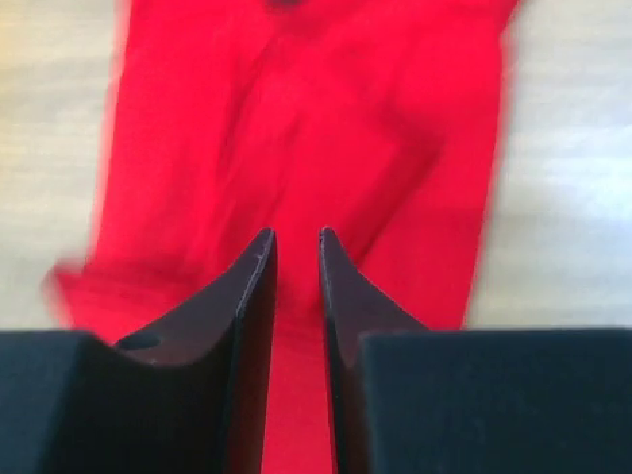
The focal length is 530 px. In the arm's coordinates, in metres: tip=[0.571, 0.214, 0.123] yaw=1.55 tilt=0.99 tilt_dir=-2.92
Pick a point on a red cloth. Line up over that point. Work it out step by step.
Red cloth: pixel (338, 107)
Spot straight below the gripper: (379, 227)
Gap right in the picture: about -0.017 m
Gap up in the picture: about 0.056 m
Picture right, in the arm's axes = (cos(yaw), sin(yaw)) = (cos(1.55), sin(1.55)) = (0.021, 1.000)
Picture up, in the arm's axes = (-sin(yaw), cos(yaw)) = (-1.000, 0.021)
Move = gap right * picture right + gap up * picture up = -0.017 * (0.021, 1.000) + 0.056 * (-1.000, 0.021) = (-0.056, -0.016) m
Target = tip + move = (0.571, 0.214) + (-0.056, -0.016) = (0.515, 0.198) m
Length of the move = sqrt((-0.056)^2 + (-0.016)^2) = 0.058 m
Lined up before moving (within 0.02 m)? 0.058 >= 0.02, so no
